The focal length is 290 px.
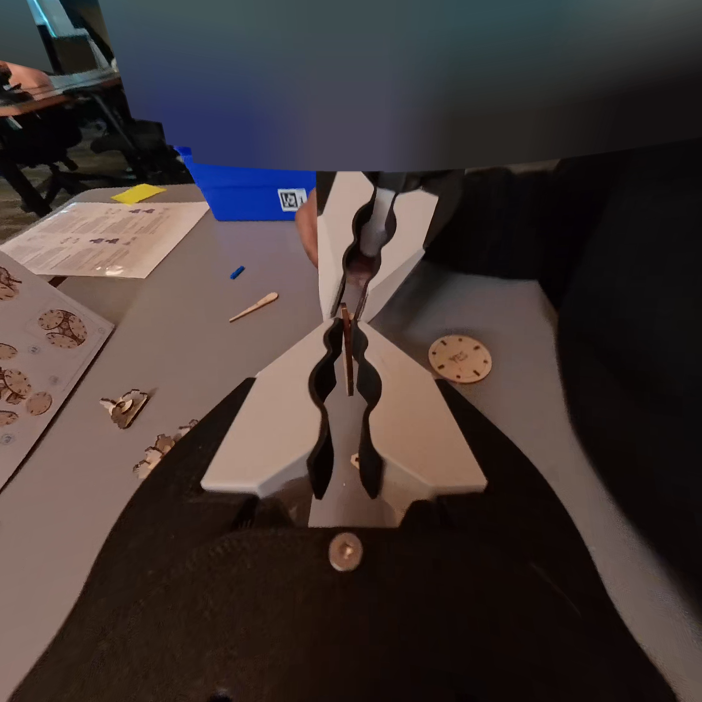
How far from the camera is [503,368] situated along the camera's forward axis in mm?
251

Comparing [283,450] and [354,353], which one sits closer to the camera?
[283,450]

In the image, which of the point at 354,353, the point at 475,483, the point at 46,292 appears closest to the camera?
the point at 475,483

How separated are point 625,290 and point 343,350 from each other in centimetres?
19.4

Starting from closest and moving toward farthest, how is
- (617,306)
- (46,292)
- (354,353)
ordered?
1. (354,353)
2. (617,306)
3. (46,292)

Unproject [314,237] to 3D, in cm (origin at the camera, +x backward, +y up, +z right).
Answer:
(-21.2, 8.2, -2.6)

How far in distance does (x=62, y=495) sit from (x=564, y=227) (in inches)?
18.59

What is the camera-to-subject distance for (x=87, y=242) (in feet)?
1.454

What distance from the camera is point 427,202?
179mm

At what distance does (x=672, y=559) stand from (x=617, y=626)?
0.172m

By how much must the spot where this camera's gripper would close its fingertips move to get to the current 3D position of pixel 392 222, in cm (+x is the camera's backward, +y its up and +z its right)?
(-2.7, 6.4, 2.5)

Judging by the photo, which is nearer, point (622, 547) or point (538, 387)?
point (622, 547)

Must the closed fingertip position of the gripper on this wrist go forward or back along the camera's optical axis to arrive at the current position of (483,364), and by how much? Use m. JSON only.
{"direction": "forward", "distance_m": 0.099}

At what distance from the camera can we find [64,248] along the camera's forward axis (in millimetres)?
434

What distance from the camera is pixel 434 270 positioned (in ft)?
1.147

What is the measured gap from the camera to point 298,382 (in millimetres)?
93

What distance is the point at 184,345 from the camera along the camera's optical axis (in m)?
0.292

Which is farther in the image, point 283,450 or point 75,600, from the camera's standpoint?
point 75,600

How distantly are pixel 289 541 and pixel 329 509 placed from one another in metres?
0.154

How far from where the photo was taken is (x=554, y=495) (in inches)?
2.48

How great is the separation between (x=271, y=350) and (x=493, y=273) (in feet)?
0.854

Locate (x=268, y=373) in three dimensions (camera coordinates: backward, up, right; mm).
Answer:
(-98, -7, -27)

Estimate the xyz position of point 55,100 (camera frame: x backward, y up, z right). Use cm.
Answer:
(-152.3, 129.4, -152.9)

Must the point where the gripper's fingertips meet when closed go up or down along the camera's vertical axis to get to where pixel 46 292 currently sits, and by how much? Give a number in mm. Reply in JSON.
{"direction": "up", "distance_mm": 38}

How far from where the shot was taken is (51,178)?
85.06 inches

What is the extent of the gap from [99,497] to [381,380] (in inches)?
9.12

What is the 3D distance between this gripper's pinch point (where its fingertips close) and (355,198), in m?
0.079
